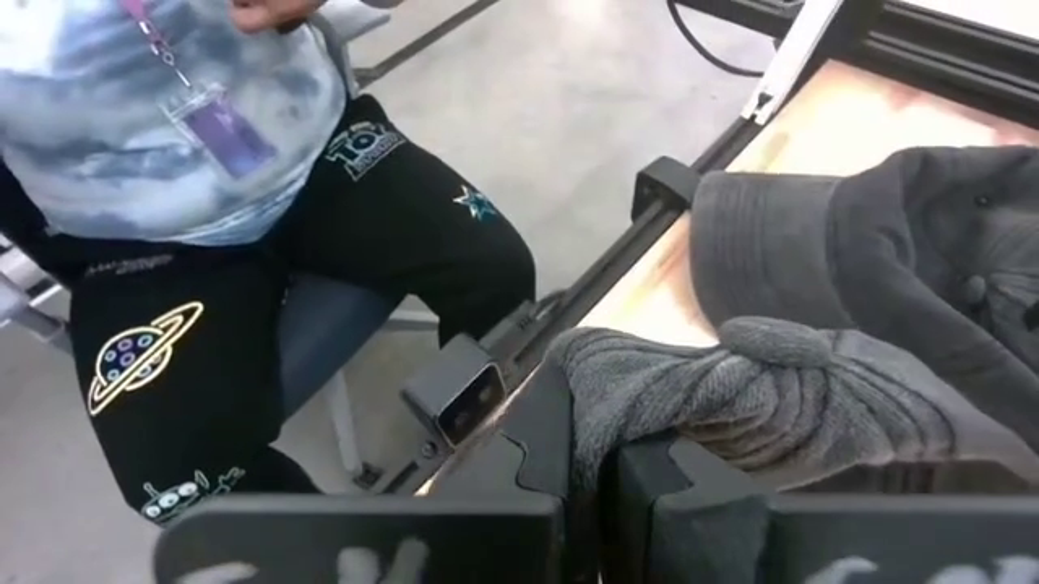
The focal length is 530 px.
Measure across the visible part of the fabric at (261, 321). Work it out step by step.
Physical size ≈ 55.7 cm
Edges: (84, 400), (501, 215)
Size in the image = √((501 - 84)² + (400 - 215)²) = 456 px
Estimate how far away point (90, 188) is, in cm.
58.1
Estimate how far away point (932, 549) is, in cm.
3.6
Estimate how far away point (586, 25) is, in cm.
189.0
